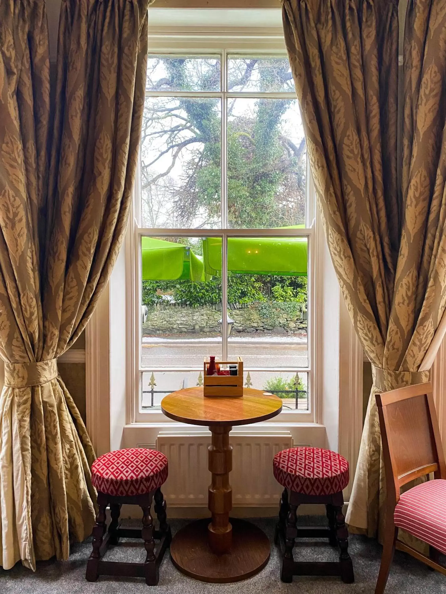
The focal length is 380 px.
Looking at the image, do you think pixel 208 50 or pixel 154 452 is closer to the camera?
pixel 154 452

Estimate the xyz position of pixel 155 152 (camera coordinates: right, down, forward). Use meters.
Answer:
(-0.39, -0.83, 2.18)

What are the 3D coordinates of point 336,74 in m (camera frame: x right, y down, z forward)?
(0.53, -1.04, 1.77)

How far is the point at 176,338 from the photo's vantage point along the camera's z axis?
7.31ft

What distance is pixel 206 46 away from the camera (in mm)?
2125

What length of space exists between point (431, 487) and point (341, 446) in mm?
504

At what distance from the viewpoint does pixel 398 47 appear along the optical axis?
186 cm

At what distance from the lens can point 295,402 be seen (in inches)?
87.6

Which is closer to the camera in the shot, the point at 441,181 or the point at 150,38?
the point at 441,181

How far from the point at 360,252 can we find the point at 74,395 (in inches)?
63.3

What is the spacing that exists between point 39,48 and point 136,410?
190 cm

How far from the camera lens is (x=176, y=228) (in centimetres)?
217

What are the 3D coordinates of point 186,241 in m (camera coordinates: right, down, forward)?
(-0.21, -0.32, 2.19)

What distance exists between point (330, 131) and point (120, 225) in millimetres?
1101

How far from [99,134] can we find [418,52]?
151 centimetres

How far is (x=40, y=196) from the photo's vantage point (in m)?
1.79

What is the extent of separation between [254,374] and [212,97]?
1604 mm

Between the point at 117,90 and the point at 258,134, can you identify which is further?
the point at 258,134

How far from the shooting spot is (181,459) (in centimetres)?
202

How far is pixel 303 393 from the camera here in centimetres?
223

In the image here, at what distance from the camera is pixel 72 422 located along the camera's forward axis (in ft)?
6.12
